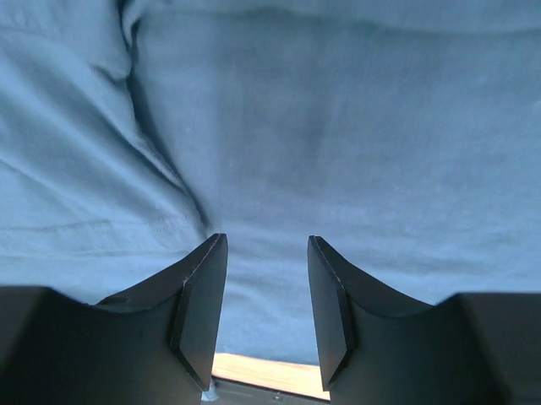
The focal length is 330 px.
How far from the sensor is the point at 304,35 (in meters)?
0.13

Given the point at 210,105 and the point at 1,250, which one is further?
the point at 1,250

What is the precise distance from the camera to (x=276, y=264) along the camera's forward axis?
205 mm

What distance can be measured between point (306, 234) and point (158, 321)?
0.13 meters

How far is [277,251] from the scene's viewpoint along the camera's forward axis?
198 mm

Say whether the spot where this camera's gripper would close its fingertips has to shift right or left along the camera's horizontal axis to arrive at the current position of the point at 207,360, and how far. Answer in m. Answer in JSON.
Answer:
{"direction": "left", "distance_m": 0.018}

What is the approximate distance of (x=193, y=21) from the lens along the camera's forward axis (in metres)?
0.13

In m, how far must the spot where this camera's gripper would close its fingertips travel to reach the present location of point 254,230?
0.04

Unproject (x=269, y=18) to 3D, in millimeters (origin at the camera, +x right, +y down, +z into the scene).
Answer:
(-1, -71, 127)

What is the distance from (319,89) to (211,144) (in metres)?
0.06

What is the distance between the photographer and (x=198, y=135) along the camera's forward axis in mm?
160

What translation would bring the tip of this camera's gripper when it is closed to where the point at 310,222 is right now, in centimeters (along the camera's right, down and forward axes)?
(2.4, -0.7, 3.3)

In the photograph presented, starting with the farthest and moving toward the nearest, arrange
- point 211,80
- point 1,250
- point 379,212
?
point 1,250, point 379,212, point 211,80

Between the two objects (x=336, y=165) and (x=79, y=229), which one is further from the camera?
(x=79, y=229)

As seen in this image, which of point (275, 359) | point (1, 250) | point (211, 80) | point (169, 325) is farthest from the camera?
point (275, 359)

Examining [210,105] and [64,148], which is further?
[64,148]

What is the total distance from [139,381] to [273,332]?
7.96 inches

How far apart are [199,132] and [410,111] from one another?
9.6cm

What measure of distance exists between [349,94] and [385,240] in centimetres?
8.5

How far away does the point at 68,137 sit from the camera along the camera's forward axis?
0.558ft

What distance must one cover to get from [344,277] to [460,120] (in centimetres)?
9.5

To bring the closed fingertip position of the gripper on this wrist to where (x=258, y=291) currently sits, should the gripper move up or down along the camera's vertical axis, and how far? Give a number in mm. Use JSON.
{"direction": "down", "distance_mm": 42}

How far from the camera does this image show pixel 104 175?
18.2 cm

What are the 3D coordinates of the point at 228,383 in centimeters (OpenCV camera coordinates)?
(-4.0, 16.9, 30.5)

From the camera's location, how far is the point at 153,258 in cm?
21.7

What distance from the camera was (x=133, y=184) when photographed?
18.3 cm

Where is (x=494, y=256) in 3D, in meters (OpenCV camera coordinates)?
(0.123, 0.030, 0.180)
